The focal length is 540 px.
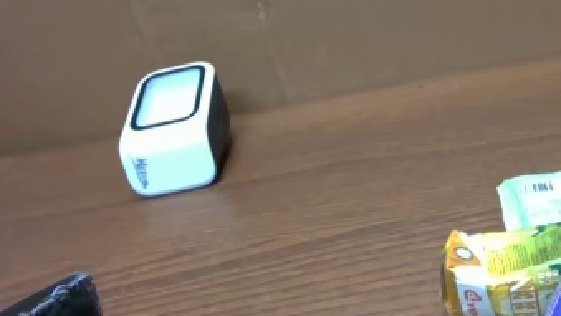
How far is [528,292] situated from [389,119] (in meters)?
0.307

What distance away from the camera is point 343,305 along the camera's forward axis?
0.355 m

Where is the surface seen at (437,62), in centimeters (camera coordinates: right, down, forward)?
(18.4, -11.2, 60.3)

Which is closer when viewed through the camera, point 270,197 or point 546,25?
point 270,197

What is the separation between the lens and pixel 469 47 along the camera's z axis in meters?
0.586

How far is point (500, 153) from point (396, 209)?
0.107 meters

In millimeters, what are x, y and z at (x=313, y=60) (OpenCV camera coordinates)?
(41, -117, 637)

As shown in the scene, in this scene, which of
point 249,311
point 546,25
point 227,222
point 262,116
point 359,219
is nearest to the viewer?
point 249,311

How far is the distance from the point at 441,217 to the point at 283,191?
0.155m

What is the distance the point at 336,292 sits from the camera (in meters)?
0.367

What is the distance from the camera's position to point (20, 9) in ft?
2.243

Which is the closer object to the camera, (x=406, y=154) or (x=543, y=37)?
(x=406, y=154)

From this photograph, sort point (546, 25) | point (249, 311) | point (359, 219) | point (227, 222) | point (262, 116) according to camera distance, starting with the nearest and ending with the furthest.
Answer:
point (249, 311), point (359, 219), point (227, 222), point (546, 25), point (262, 116)

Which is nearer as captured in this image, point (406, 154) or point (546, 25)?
point (406, 154)

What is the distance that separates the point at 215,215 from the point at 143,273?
0.254 feet

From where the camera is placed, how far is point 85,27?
0.678m

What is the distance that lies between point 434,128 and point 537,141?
0.335ft

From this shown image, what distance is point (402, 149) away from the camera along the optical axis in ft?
1.623

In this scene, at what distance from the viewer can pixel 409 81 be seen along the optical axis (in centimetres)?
61.7

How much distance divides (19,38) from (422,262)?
586mm

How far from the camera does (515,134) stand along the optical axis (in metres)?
0.458

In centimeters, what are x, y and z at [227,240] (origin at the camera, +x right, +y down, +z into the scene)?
(-4.1, 6.7, 45.9)

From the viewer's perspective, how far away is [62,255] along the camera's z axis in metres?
0.517
